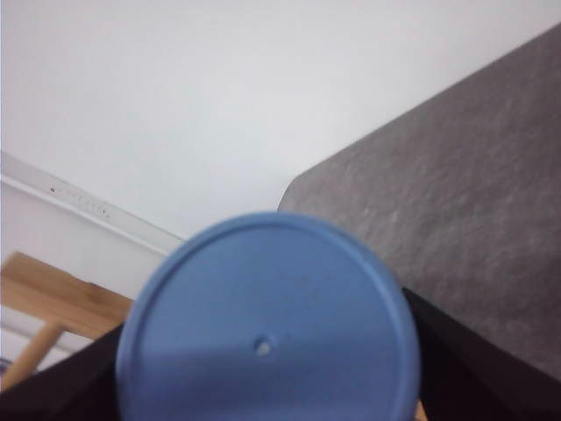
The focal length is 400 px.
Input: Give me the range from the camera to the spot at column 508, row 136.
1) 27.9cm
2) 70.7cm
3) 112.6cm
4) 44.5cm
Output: 4
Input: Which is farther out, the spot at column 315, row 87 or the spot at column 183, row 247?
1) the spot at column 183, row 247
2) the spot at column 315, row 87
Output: 2
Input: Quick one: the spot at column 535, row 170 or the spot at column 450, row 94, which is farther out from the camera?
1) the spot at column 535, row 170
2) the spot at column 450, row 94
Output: 2
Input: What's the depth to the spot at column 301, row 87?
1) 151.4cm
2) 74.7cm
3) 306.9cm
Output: 2
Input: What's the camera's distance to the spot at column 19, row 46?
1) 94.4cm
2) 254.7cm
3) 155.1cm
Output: 1
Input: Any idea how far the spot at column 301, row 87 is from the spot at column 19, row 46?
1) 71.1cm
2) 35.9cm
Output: 1
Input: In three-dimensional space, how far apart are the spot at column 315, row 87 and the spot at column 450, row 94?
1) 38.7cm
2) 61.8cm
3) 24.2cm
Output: 3
